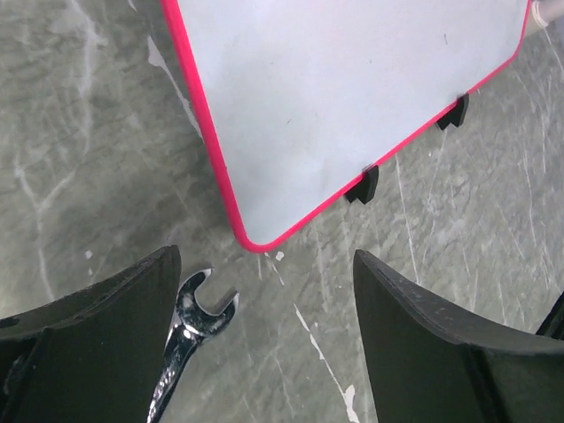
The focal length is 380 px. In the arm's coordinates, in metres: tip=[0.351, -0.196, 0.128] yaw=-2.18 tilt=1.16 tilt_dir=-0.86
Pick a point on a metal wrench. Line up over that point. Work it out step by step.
Metal wrench: pixel (200, 325)
Going straight down, the gripper lands at: (183, 271)
Offset right in the picture ~ 0.013 m
Offset up in the picture ~ -0.034 m
Picture right, in the arm's axes = (cos(yaw), sin(yaw)) = (cos(-2.18), sin(-2.18)) = (-0.572, -0.820)
Picture up, in the arm's axes = (-sin(yaw), cos(yaw)) = (0.820, -0.572)
Move = offset right * picture right + offset up * picture up = 0.013 * (-0.572, -0.820) + (-0.034) * (0.820, -0.572) = (-0.035, 0.009) m
Target = tip + move = (0.351, -0.196) + (-0.035, 0.009) = (0.316, -0.187) m
Length of the move = sqrt((-0.035)**2 + 0.009**2) = 0.036 m
Lined up before moving (within 0.02 m)? 0.036 >= 0.02, so no
